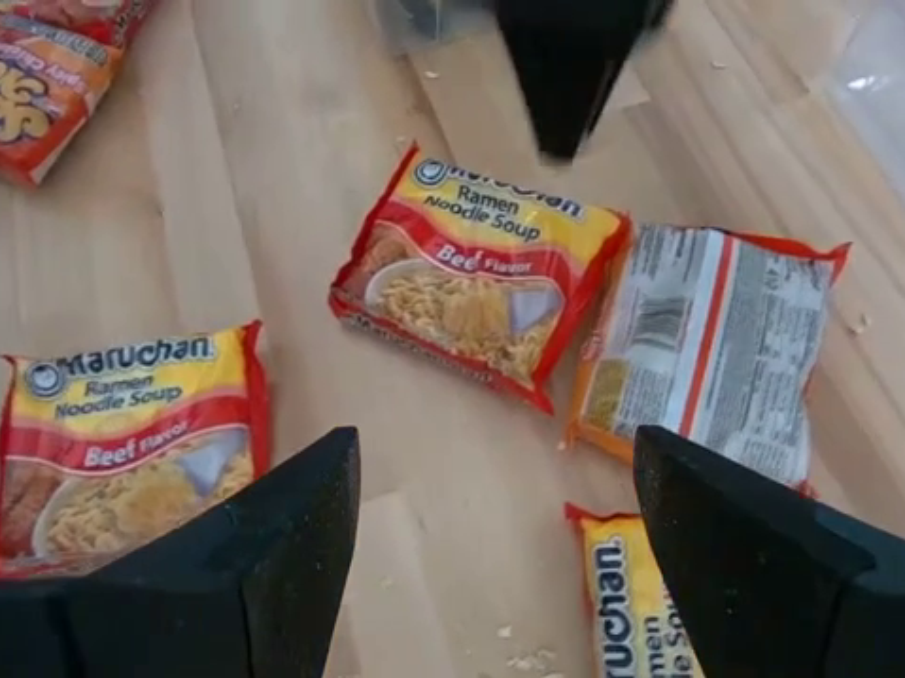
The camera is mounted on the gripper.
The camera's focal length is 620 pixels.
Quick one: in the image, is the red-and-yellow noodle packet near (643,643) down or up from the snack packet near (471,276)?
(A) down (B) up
(A)
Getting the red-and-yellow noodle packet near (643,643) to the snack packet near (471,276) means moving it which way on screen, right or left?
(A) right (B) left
(B)
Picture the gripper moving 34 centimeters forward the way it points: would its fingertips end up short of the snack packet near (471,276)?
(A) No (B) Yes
(A)
